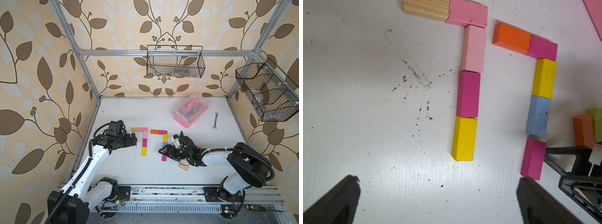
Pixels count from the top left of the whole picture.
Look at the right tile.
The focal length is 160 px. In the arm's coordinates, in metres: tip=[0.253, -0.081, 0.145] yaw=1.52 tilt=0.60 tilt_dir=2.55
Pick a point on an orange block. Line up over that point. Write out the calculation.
Orange block: pixel (512, 38)
Going straight down, the gripper lands at: (406, 134)
Gap right in the picture ≈ 0.157 m
Gap up in the picture ≈ 0.132 m
Picture right, in the arm's axes = (cos(yaw), sin(yaw)) = (cos(1.52), sin(1.52)) = (0.051, 0.999)
Picture up, in the arm's axes = (-sin(yaw), cos(yaw)) = (-0.999, 0.051)
Move = gap right * picture right + gap up * picture up = 0.157 * (0.051, 0.999) + 0.132 * (-0.999, 0.051) = (-0.124, 0.164) m
Goal = tip + move = (0.253, -0.081) + (-0.124, 0.164) = (0.129, 0.083) m
Distance to move = sqrt((-0.124)^2 + 0.164^2) = 0.206 m
Already lined up (within 0.02 m)? 0.206 >= 0.02, so no
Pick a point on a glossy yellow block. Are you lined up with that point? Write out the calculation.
Glossy yellow block: pixel (544, 78)
Going straight down, the gripper lands at: (406, 134)
Gap right in the picture ≈ 0.224 m
Gap up in the picture ≈ 0.075 m
Picture right, in the arm's axes = (cos(yaw), sin(yaw)) = (cos(1.52), sin(1.52)) = (0.051, 0.999)
Picture up, in the arm's axes = (-sin(yaw), cos(yaw)) = (-0.999, 0.051)
Move = gap right * picture right + gap up * picture up = 0.224 * (0.051, 0.999) + 0.075 * (-0.999, 0.051) = (-0.064, 0.228) m
Goal = tip + move = (0.253, -0.081) + (-0.064, 0.228) = (0.189, 0.147) m
Distance to move = sqrt((-0.064)^2 + 0.228^2) = 0.237 m
Lined up (within 0.02 m)? 0.237 >= 0.02, so no
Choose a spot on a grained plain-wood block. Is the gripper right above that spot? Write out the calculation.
Grained plain-wood block: pixel (426, 6)
Going straight down, the gripper lands at: (406, 134)
Gap right in the picture ≈ 0.021 m
Gap up in the picture ≈ 0.157 m
Picture right, in the arm's axes = (cos(yaw), sin(yaw)) = (cos(1.52), sin(1.52)) = (0.051, 0.999)
Picture up, in the arm's axes = (-sin(yaw), cos(yaw)) = (-0.999, 0.051)
Move = gap right * picture right + gap up * picture up = 0.021 * (0.051, 0.999) + 0.157 * (-0.999, 0.051) = (-0.156, 0.029) m
Goal = tip + move = (0.253, -0.081) + (-0.156, 0.029) = (0.097, -0.052) m
Distance to move = sqrt((-0.156)^2 + 0.029^2) = 0.159 m
Lined up (within 0.02 m)? 0.159 >= 0.02, so no
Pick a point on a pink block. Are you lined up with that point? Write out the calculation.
Pink block: pixel (469, 13)
Going straight down, the gripper lands at: (406, 134)
Gap right in the picture ≈ 0.083 m
Gap up in the picture ≈ 0.157 m
Picture right, in the arm's axes = (cos(yaw), sin(yaw)) = (cos(1.52), sin(1.52)) = (0.051, 0.999)
Picture up, in the arm's axes = (-sin(yaw), cos(yaw)) = (-0.999, 0.051)
Move = gap right * picture right + gap up * picture up = 0.083 * (0.051, 0.999) + 0.157 * (-0.999, 0.051) = (-0.153, 0.091) m
Goal = tip + move = (0.253, -0.081) + (-0.153, 0.091) = (0.100, 0.010) m
Distance to move = sqrt((-0.153)^2 + 0.091^2) = 0.178 m
Lined up (within 0.02 m)? 0.178 >= 0.02, so no
